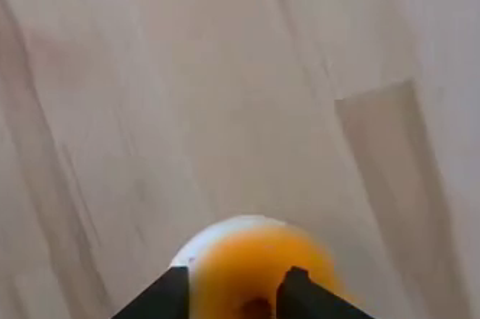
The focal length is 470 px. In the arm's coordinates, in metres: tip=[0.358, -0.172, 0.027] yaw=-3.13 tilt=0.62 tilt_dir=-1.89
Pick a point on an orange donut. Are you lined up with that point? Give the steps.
Orange donut: at (249, 315)
Where the gripper would land if lowered straight down: (242, 293)
Error right in the picture ≈ 0.001 m
Error up in the picture ≈ -0.005 m
Picture right, in the arm's axes = (cos(yaw), sin(yaw)) = (cos(-3.13), sin(-3.13)) = (-1.000, -0.012)
Picture up, in the arm's axes = (-sin(yaw), cos(yaw)) = (0.012, -1.000)
Move = error right × picture right + error up × picture up = 0.001 × (-1.000, -0.012) + (-0.005) × (0.012, -1.000) = (-0.001, 0.005) m
Target = tip + move = (0.358, -0.172) + (-0.001, 0.005) = (0.357, -0.167) m
Distance to move = √((-0.001)² + 0.005²) = 0.005 m
Lined up (within 0.02 m)? 0.005 < 0.02, so yes
